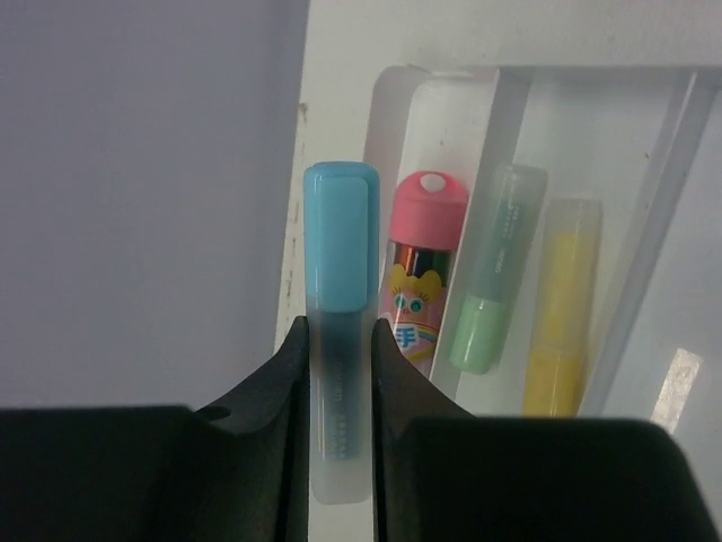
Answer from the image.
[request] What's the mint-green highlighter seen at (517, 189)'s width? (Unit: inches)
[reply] Just about 1.0 inches.
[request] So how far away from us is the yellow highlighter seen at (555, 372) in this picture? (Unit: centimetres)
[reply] The camera is 21.5 centimetres from the yellow highlighter seen at (555, 372).
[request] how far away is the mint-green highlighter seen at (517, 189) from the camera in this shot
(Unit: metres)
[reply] 0.229 metres or so.
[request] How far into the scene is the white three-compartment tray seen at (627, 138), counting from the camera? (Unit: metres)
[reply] About 0.197 metres from the camera.
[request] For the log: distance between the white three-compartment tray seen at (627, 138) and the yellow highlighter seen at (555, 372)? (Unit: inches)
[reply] Roughly 4.5 inches.
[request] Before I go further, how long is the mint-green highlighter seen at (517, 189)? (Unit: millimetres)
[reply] Around 117 millimetres, longest side.
